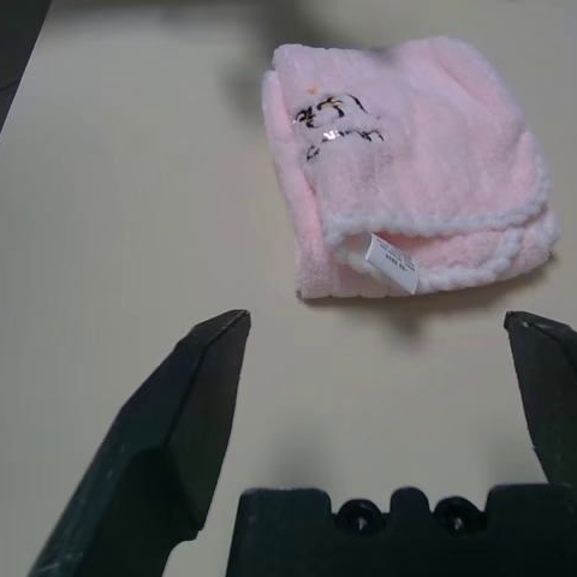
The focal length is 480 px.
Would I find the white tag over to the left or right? Right
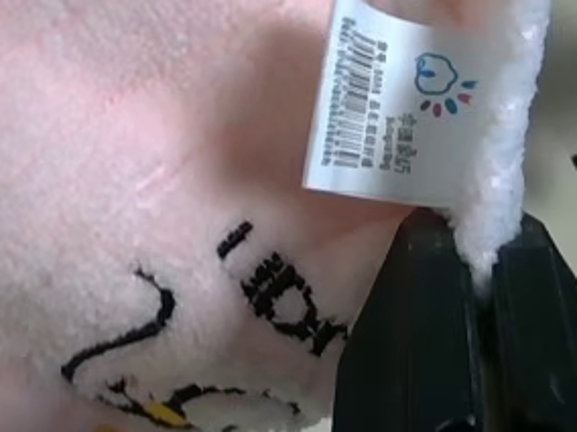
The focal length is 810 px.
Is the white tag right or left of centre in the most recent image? Right
